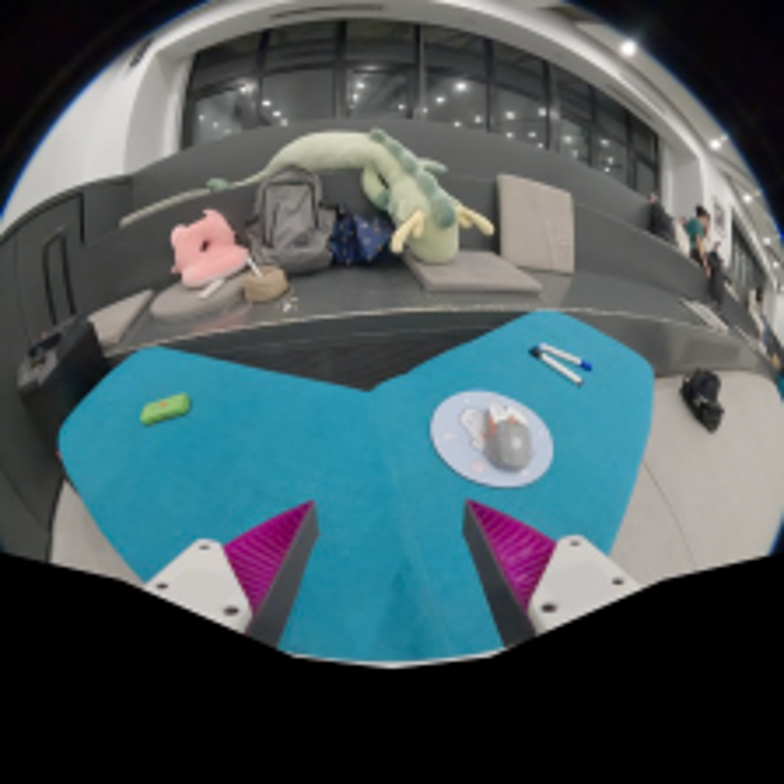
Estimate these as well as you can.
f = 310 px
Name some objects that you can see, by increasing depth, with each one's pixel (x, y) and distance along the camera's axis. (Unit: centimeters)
gray computer mouse: [509, 446], 39.4 cm
green eraser: [159, 411], 44.6 cm
light blue round plate: [453, 432], 45.5 cm
gray seat cushion: [180, 302], 82.4 cm
green dragon plush toy: [400, 183], 93.2 cm
gray backpack: [288, 229], 95.5 cm
pink neck pillow: [208, 250], 96.6 cm
gray seat cushion: [470, 271], 104.3 cm
dark blue bag: [355, 239], 105.8 cm
gray seat cushion: [537, 218], 118.5 cm

